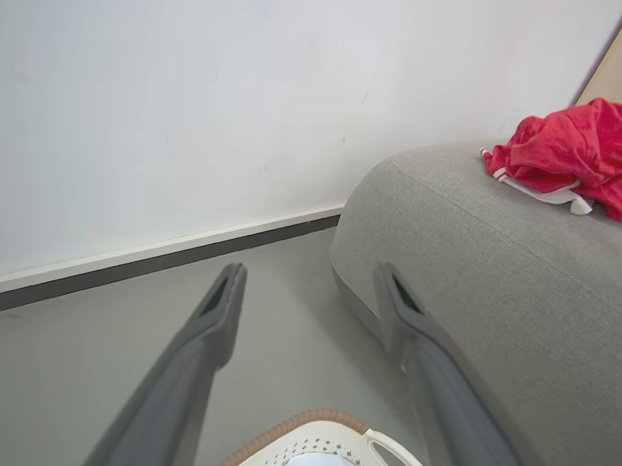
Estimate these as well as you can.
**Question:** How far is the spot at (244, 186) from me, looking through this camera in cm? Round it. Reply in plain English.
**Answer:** The spot at (244, 186) is at a depth of 66cm.

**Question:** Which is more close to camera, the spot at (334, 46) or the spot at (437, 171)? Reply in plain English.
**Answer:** Of the spot at (334, 46) and the spot at (437, 171), the shallower in depth is the spot at (437, 171).

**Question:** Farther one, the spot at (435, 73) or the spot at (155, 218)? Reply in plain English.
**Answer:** From the camera's viewpoint, the farther of the spot at (435, 73) and the spot at (155, 218) is the spot at (435, 73).

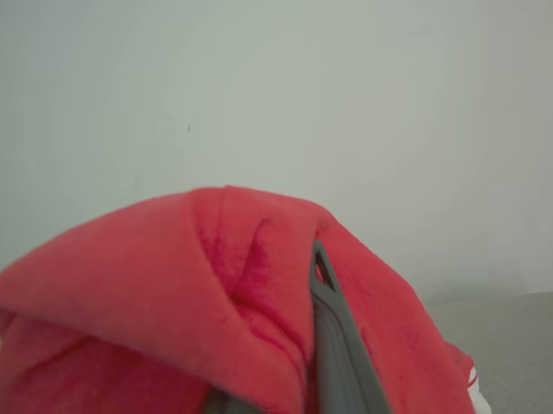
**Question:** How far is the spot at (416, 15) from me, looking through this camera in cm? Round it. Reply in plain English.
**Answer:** The spot at (416, 15) is at a depth of 50cm.

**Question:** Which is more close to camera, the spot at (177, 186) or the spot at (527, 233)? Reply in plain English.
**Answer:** Of the spot at (177, 186) and the spot at (527, 233), the shallower in depth is the spot at (177, 186).

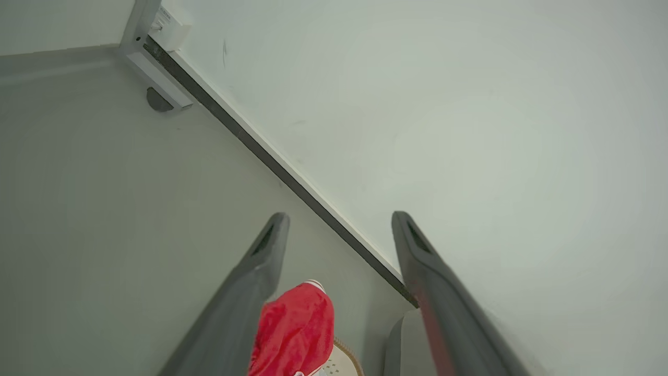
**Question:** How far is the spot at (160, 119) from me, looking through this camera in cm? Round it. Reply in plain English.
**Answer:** The spot at (160, 119) is at a depth of 62cm.

